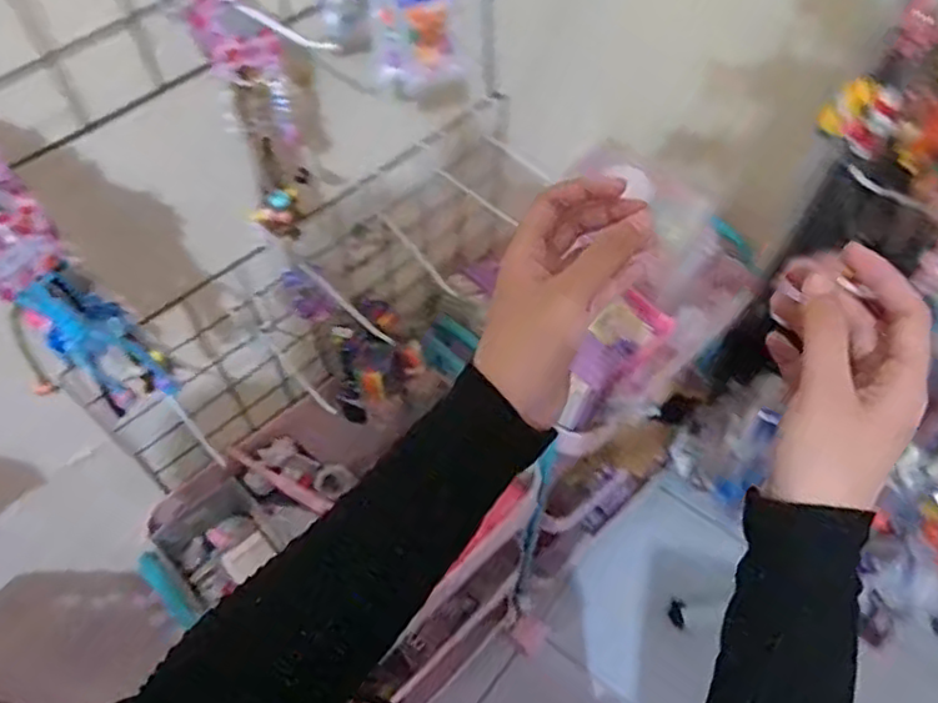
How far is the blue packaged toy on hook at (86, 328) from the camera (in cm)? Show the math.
Edge pixels: (42, 273), (166, 396)
True span ≈ 11.0 cm
Apparent span = √((166 − 42)² + (396 − 273)²) = 175 px
Focal length ≈ 750 px
Depth = focal length × true span / apparent span = 750 × 11.0 / 175 = 47.1 cm
